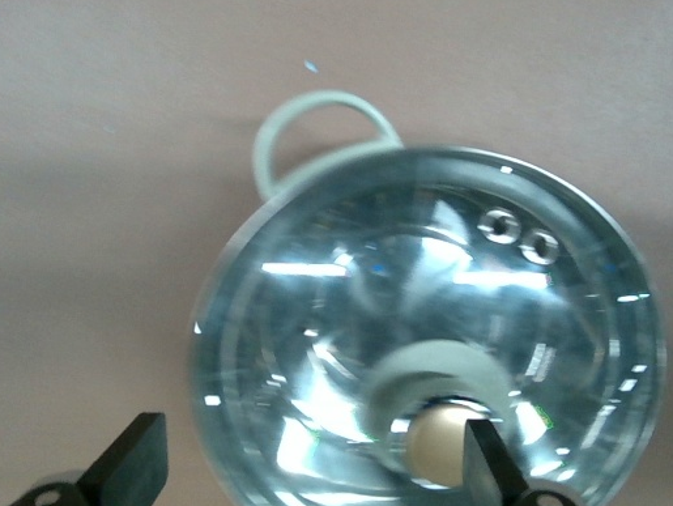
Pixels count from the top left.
Point to a knob, then give the depth in centimeters. -> [437, 441], 20.2 centimetres
Can you tell how far the surface at [3, 198] is from the camera in centimeters? Reply in plain English. -> 37.4 centimetres, roughly.
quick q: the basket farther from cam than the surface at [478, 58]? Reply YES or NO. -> I don't see any basket in this image.
